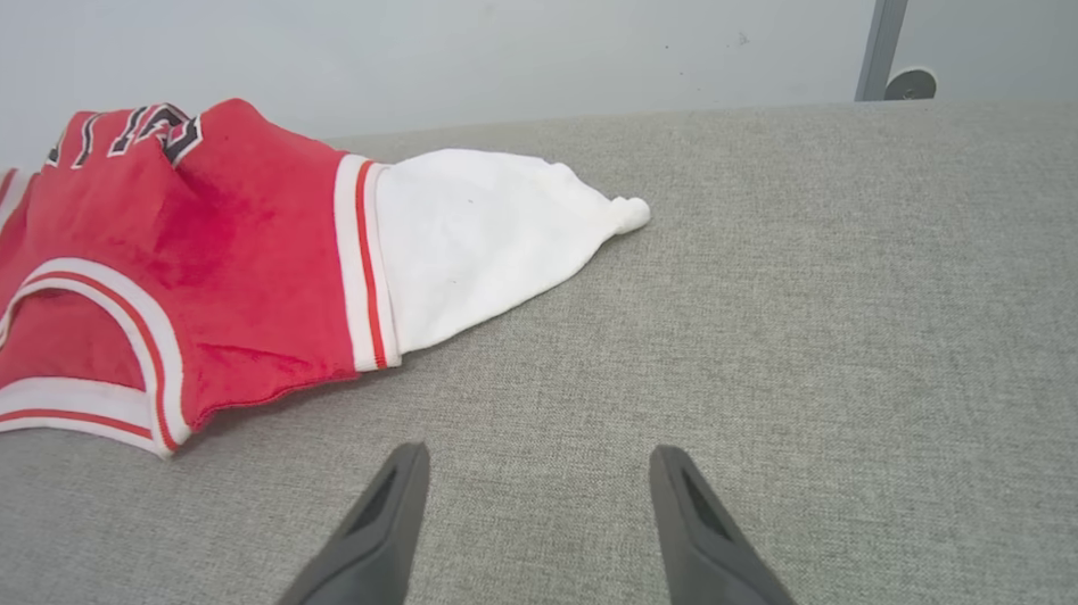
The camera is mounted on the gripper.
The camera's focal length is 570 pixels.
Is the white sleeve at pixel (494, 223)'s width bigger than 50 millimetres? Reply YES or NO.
YES
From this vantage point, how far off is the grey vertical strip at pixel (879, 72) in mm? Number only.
512
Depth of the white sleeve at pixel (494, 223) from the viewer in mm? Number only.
250
